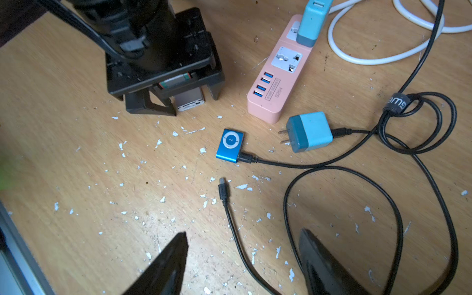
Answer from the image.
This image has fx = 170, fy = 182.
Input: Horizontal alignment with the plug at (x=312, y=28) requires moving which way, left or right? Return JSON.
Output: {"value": "right"}
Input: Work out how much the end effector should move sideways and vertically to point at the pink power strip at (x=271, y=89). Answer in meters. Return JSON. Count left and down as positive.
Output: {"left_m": -0.041, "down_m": -0.053}
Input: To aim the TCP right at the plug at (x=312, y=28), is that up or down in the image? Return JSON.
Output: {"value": "up"}
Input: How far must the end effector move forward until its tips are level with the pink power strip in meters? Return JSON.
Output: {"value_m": 0.163}
